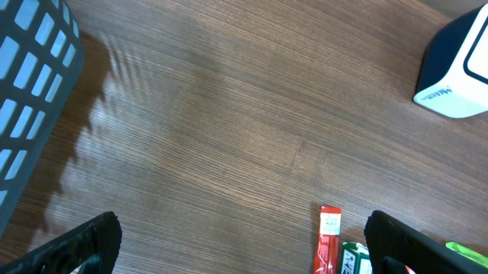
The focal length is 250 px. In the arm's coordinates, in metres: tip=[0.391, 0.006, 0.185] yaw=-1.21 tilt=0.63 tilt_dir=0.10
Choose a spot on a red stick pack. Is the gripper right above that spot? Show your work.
Red stick pack: at (328, 246)
Where the gripper would land: (212, 191)
Gap right in the picture ≈ 0.142 m
Gap up in the picture ≈ -0.066 m
Picture right, in the arm's axes = (cos(yaw), sin(yaw)) = (cos(-1.21), sin(-1.21)) = (0.353, -0.936)
Picture up, in the arm's axes = (-sin(yaw), cos(yaw)) = (0.936, 0.353)
Move = gap right * picture right + gap up * picture up = 0.142 * (0.353, -0.936) + (-0.066) * (0.936, 0.353) = (-0.012, -0.156) m
Goal = tip + move = (0.391, 0.006) + (-0.012, -0.156) = (0.379, -0.150) m
Distance to move = sqrt((-0.012)^2 + (-0.156)^2) = 0.156 m
Lined up (within 0.02 m)? 0.156 >= 0.02, so no
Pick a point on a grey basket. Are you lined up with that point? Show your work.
Grey basket: at (41, 49)
Where the gripper would land: (212, 191)
Gap right in the picture ≈ -0.140 m
Gap up in the picture ≈ 0.114 m
Picture right, in the arm's axes = (cos(yaw), sin(yaw)) = (cos(-1.21), sin(-1.21)) = (0.353, -0.936)
Picture up, in the arm's axes = (-sin(yaw), cos(yaw)) = (0.936, 0.353)
Move = gap right * picture right + gap up * picture up = -0.140 * (0.353, -0.936) + 0.114 * (0.936, 0.353) = (0.057, 0.171) m
Goal = tip + move = (0.391, 0.006) + (0.057, 0.171) = (0.448, 0.177) m
Distance to move = sqrt(0.057^2 + 0.171^2) = 0.180 m
Lined up (within 0.02 m)? 0.180 >= 0.02, so no
